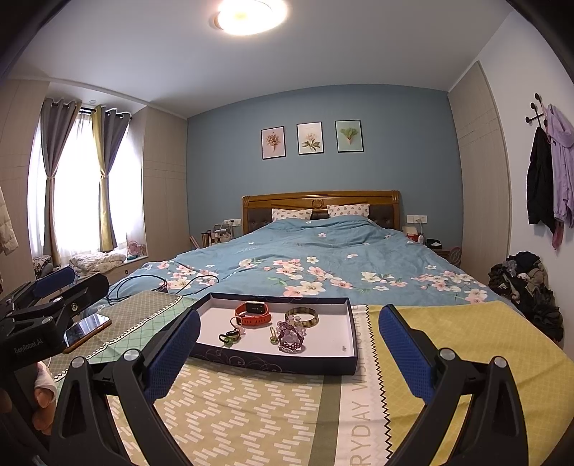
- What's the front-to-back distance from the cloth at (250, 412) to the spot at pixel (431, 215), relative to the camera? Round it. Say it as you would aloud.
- Six feet
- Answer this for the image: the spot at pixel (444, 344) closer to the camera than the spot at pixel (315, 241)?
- Yes
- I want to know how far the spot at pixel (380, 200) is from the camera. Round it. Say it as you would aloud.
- Seven feet
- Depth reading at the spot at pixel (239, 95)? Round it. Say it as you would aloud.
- Eight feet
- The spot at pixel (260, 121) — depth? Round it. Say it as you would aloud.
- Eight feet
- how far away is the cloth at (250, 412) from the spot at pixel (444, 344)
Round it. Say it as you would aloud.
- One foot
